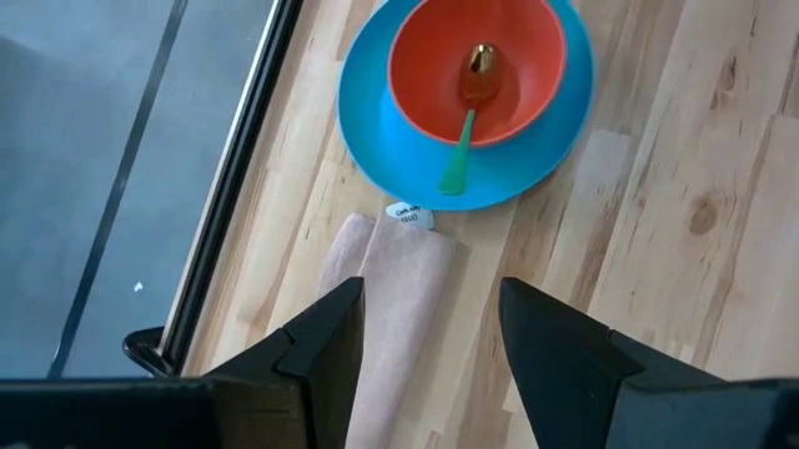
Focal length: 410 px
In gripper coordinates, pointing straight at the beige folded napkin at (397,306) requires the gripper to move down.
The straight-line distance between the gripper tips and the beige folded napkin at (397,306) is 12.1 in.
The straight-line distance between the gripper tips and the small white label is 12.3 in.
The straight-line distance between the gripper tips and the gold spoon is 13.2 in.
